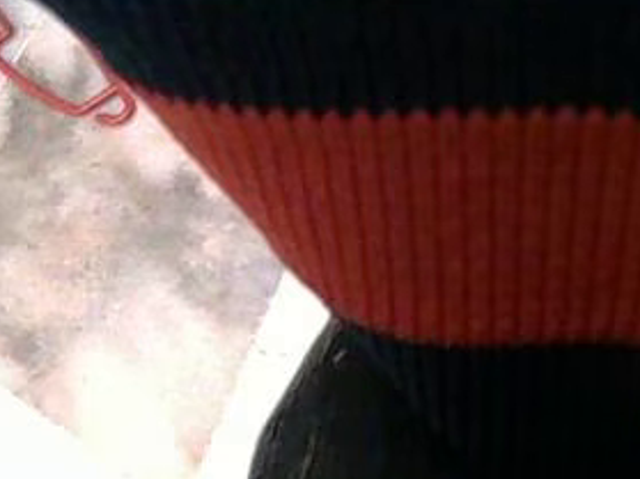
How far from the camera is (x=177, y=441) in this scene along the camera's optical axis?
2.258ft

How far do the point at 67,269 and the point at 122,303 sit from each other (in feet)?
0.18

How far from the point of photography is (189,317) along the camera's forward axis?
0.72 meters

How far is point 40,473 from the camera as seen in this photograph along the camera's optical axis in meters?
0.69

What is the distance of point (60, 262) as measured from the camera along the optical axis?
0.75m

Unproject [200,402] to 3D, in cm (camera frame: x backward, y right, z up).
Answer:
(-69.7, -8.8, -12.2)

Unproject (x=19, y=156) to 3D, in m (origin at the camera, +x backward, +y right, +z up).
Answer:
(-0.787, -0.246, 0.068)

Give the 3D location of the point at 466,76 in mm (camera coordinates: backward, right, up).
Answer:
(-56, 9, 10)

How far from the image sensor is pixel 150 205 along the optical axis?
0.76m

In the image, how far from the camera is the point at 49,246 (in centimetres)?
75.5

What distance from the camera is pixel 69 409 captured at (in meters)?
0.71

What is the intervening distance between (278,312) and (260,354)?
0.114 feet

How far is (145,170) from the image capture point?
2.524ft

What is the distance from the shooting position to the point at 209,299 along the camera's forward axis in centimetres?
72.4
